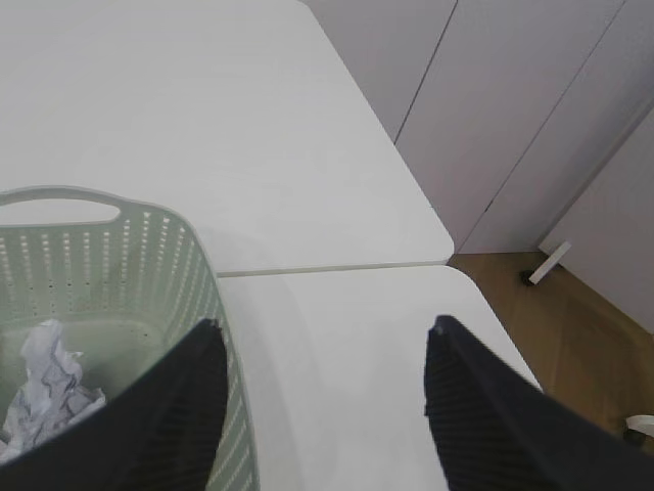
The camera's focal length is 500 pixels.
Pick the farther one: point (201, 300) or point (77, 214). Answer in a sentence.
It's point (77, 214).
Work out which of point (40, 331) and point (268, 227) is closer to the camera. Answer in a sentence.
Point (40, 331) is closer to the camera.
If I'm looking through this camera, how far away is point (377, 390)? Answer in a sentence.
The camera is 356 mm from point (377, 390).
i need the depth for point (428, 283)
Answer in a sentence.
It's roughly 448 mm from the lens.
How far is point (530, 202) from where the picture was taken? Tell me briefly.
1443 mm from the camera.
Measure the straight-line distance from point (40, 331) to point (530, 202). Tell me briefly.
1414 mm or so.
